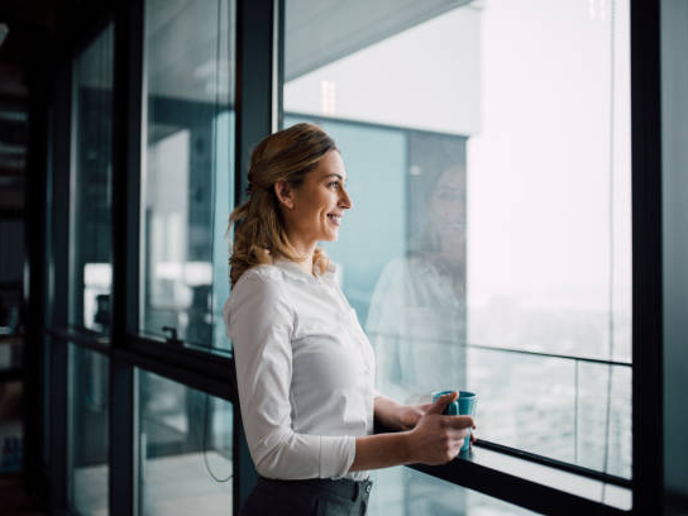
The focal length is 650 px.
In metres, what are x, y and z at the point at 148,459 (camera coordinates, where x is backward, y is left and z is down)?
(-2.71, 0.82, 0.85)

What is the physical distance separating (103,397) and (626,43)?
3.03 m

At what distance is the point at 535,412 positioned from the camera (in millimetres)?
2601

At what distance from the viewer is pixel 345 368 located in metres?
1.21

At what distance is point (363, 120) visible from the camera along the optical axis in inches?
94.0

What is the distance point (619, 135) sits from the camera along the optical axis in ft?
4.31

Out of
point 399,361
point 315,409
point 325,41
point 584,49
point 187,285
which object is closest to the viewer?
point 315,409

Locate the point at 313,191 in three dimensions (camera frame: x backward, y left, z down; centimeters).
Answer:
(-128, 6, -13)

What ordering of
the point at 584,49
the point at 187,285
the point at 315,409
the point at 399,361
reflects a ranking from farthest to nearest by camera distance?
the point at 187,285, the point at 399,361, the point at 584,49, the point at 315,409

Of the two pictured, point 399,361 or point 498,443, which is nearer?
point 498,443

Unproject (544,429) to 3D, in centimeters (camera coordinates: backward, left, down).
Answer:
(-206, -63, 54)

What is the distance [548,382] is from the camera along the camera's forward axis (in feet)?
9.70

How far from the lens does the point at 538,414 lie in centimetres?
253

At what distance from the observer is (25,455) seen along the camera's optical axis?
461 cm

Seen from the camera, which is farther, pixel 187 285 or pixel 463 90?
pixel 187 285

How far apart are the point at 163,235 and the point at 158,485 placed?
1050mm

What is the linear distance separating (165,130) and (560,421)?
1978 millimetres

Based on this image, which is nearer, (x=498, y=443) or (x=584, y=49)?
(x=498, y=443)

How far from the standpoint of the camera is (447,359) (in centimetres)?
181

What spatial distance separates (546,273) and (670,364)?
124 centimetres

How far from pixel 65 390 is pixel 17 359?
4825mm

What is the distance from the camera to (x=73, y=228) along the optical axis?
4.02 metres

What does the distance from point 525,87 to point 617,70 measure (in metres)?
0.77
